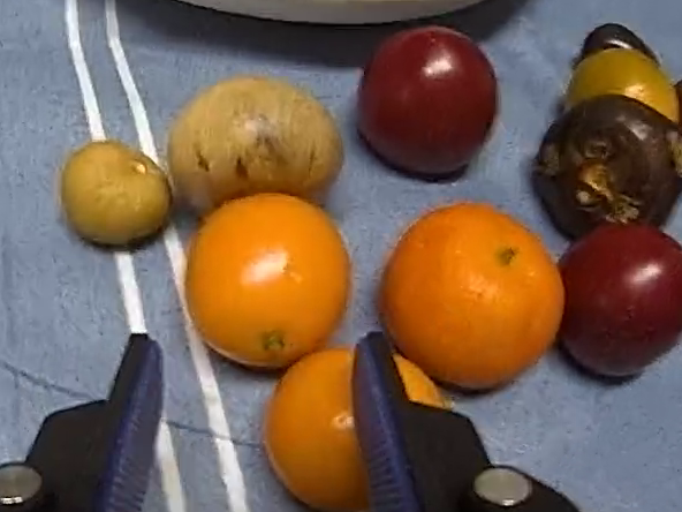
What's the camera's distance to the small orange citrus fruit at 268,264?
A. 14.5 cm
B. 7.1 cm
A

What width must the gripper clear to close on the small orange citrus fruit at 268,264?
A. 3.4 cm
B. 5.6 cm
A

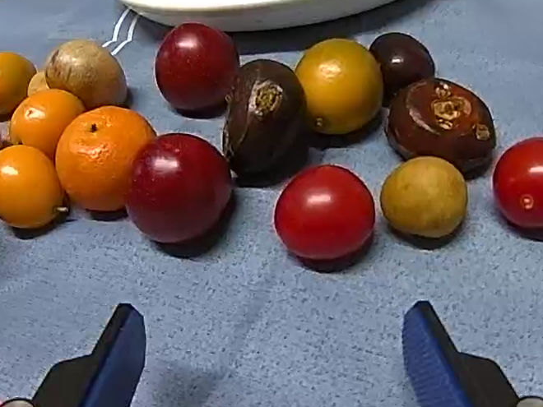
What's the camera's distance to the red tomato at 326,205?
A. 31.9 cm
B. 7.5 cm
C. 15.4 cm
C

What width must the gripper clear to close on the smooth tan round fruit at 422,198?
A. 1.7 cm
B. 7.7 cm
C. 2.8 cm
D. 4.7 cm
C

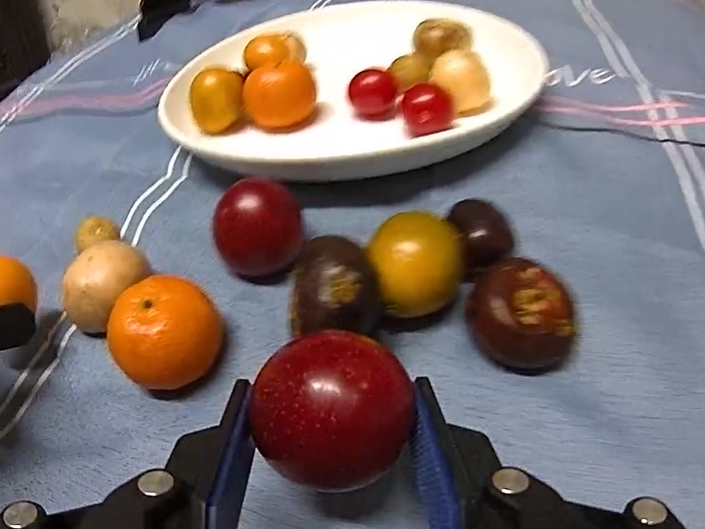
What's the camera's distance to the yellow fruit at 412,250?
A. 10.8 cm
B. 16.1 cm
B

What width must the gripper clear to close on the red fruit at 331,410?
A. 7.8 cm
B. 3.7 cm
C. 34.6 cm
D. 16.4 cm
B

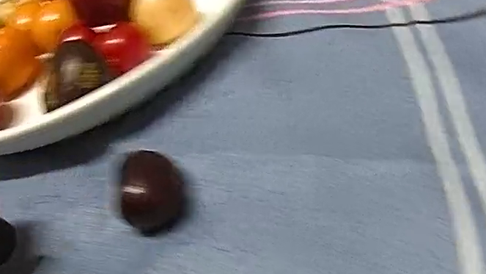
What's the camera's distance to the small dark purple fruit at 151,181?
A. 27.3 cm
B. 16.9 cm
B

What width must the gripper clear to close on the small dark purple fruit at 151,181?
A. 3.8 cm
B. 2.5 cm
B

